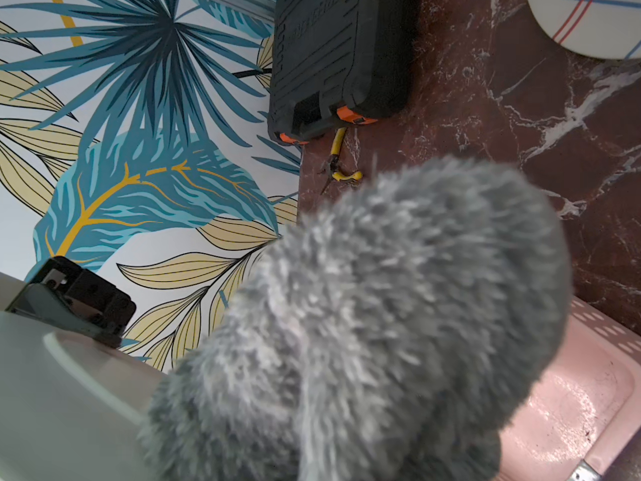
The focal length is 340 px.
What's the distance to the black tool case at 337,41 from the camera position?
A) 28.7 cm
B) 48.6 cm
C) 82.4 cm

B

What's the distance to the spot at 567,471 from the camera position?
A) 54.2 cm
B) 78.9 cm
C) 25.6 cm
D) 37.3 cm

C

What's the distance to the spot at 496,6 from the camera position?
A) 9.1 cm
B) 17.9 cm
C) 35.3 cm

C

What's the distance to the spot at 53,268 from the camera position?
A) 27.2 cm
B) 53.8 cm

A

What's the distance to the spot at 555,119 from the camera position?
A) 64.3 cm
B) 43.3 cm
C) 29.2 cm
D) 95.6 cm

C

What's the distance to the spot at 212,192 from the camera position?
A) 46.7 cm
B) 76.1 cm

B

I want to know how far the spot at 298,115 is from the black tool case at 337,41.
A) 34.5 cm
B) 71.9 cm
C) 16.6 cm

C

What distance is the spot at 298,115 from the camera at?
A) 63.2 cm
B) 125.1 cm

A

